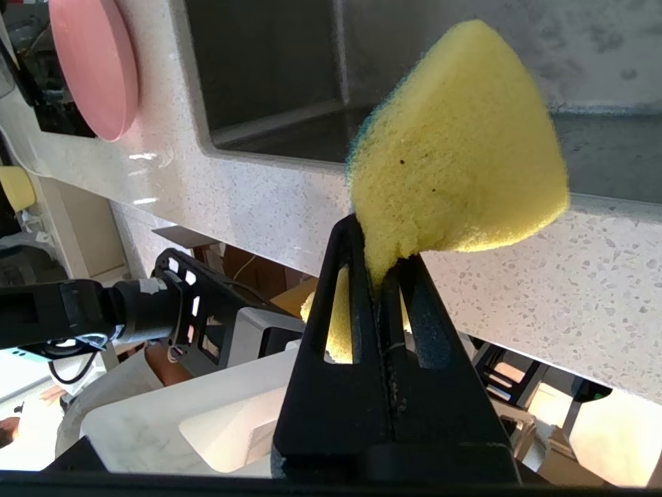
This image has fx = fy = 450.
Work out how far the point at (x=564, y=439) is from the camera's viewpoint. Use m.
1.073
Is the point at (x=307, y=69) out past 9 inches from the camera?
Yes.
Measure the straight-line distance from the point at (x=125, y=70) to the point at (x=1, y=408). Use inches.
145.6
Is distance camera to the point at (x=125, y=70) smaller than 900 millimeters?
Yes.
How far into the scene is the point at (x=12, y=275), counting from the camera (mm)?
1131
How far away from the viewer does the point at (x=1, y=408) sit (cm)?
316.3
